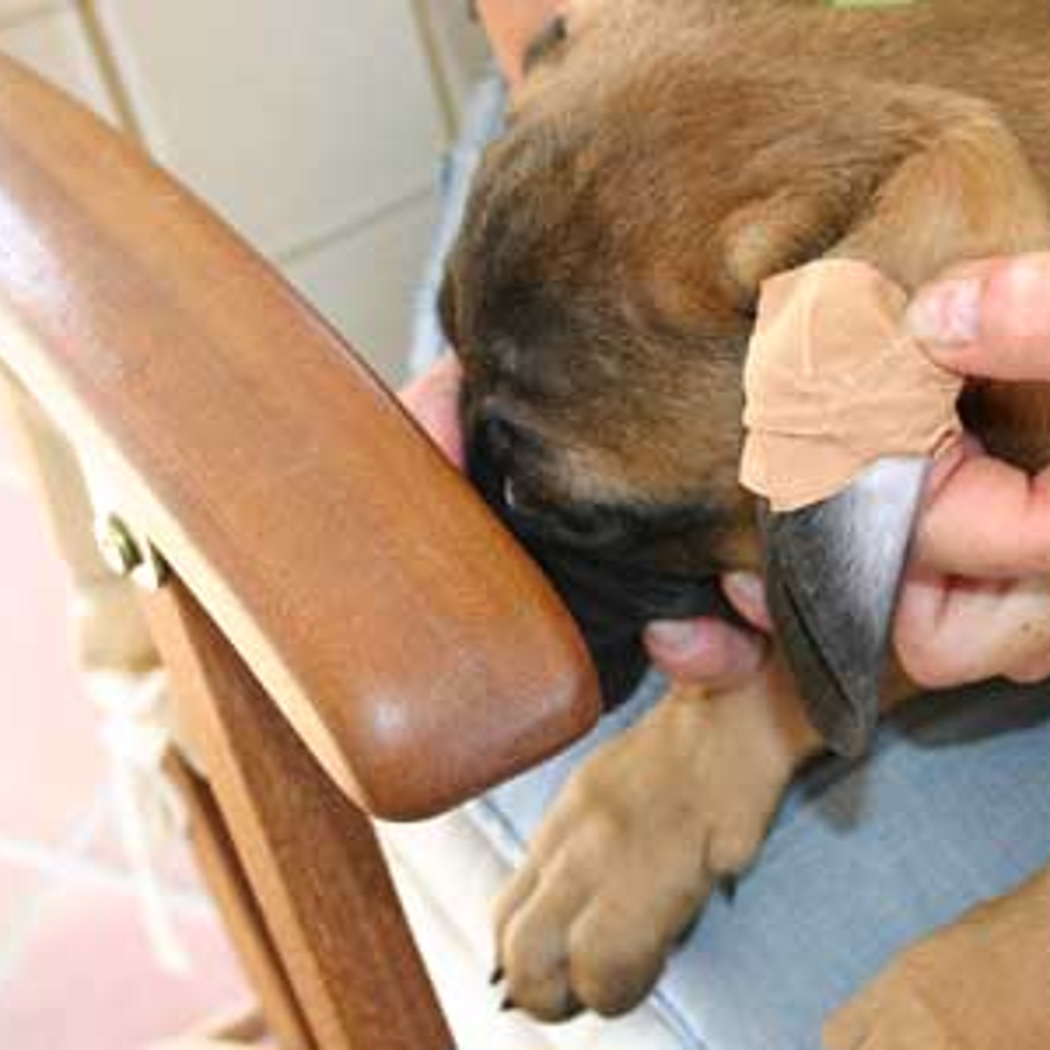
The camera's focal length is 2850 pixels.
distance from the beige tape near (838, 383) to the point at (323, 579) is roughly 3.7 inches
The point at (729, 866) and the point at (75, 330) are 8.3 inches apart.
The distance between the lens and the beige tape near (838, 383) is 18.8 inches.
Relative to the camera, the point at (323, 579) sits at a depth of 17.6 inches.
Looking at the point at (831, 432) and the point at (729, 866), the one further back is the point at (729, 866).
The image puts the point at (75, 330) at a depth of 19.1 inches.
